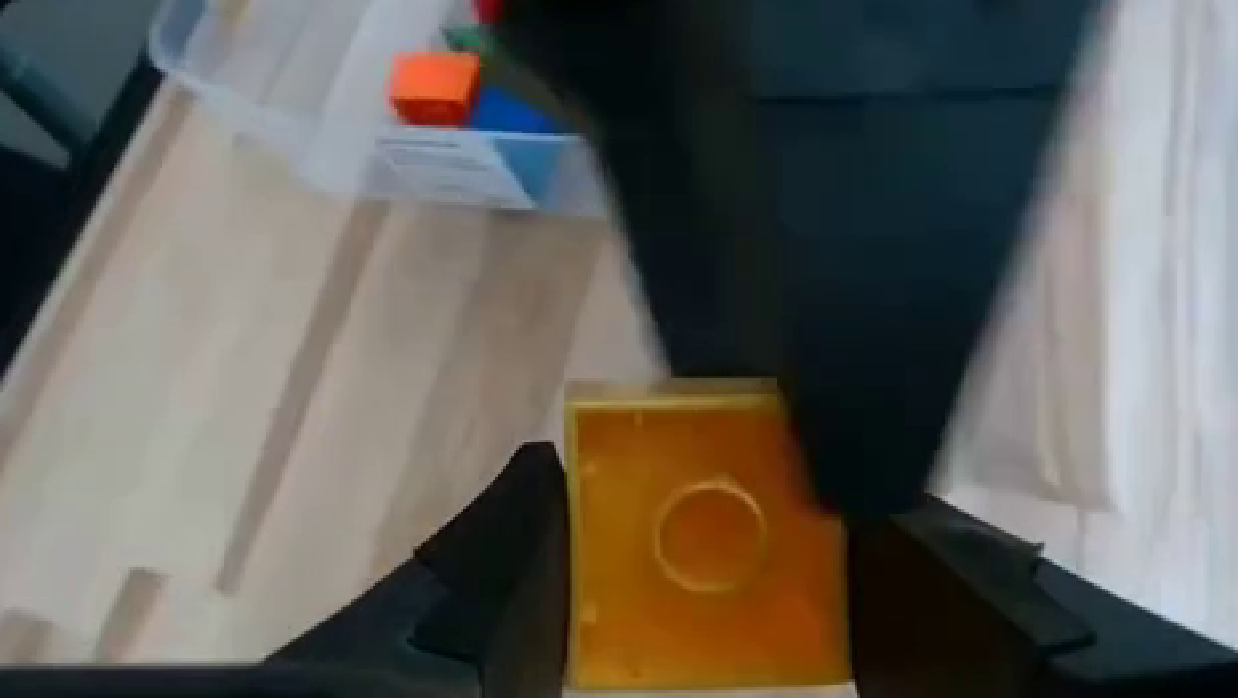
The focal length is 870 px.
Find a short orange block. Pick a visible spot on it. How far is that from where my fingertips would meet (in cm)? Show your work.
Where the fingertips would meet: at (704, 484), depth: about 10.9 cm
Short orange block: at (704, 542), depth: about 9.5 cm
Ahead = object depth - fingertip depth = 9.5 - 10.9 = -1.4 cm
Right of the fingertips: about -0.1 cm
Down from the fingertips: about 0.4 cm
Total distance = sqrt(ahead^2 + right^2 + down^2) = sqrt((-1.4)^2 + (-0.1)^2 + 0.4^2) = 1.5 cm
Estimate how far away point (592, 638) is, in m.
0.09
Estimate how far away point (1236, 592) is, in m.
0.23
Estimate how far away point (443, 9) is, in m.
0.38
